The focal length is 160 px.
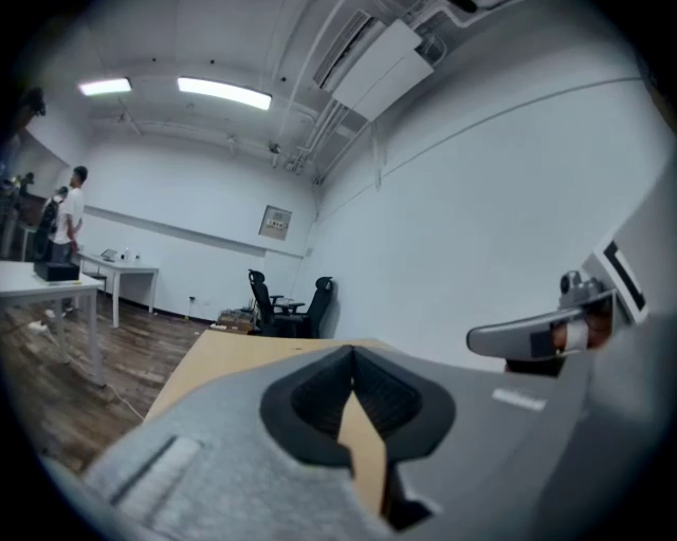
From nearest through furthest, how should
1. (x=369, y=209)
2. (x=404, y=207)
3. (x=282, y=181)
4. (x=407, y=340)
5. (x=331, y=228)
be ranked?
(x=407, y=340) → (x=404, y=207) → (x=369, y=209) → (x=331, y=228) → (x=282, y=181)

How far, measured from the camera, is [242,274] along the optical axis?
222.1 centimetres

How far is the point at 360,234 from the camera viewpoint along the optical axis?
1447mm

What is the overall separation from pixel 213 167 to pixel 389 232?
2813mm

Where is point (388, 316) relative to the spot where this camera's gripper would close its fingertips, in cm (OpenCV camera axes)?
(27.2, 24.5, 85.6)

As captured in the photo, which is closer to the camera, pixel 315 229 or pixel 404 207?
pixel 404 207

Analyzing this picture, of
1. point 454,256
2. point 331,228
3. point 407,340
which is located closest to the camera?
point 454,256

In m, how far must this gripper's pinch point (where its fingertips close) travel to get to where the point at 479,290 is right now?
0.722

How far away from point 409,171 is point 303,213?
1.997 meters

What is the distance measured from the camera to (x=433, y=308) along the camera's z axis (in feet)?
2.397

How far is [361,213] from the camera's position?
4.918 feet

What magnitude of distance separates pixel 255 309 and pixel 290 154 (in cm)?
242.5

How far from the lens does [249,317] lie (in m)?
2.058

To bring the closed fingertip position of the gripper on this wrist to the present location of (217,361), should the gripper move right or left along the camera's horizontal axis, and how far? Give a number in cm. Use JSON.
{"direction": "left", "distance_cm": 41.8}

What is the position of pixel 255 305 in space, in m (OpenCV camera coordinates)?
(-1.345, 0.553, 2.194)

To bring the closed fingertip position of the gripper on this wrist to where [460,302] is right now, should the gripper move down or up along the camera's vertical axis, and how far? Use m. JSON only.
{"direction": "down", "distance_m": 0.097}

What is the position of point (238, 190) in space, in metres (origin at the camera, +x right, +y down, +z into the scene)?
(-1.649, -1.231, 2.065)

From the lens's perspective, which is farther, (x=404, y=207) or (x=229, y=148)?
(x=229, y=148)

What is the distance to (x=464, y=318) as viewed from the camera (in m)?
0.585

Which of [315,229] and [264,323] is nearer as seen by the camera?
[264,323]

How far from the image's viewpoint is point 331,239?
1.971 m

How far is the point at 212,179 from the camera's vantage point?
1.830 meters

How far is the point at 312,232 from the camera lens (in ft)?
8.585

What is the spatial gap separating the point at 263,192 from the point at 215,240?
1.066 meters

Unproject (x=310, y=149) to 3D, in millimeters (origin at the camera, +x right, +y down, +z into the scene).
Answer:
(-492, -1743, 1960)

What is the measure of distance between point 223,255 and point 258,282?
101.3 centimetres

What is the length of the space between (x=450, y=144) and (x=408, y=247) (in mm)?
741
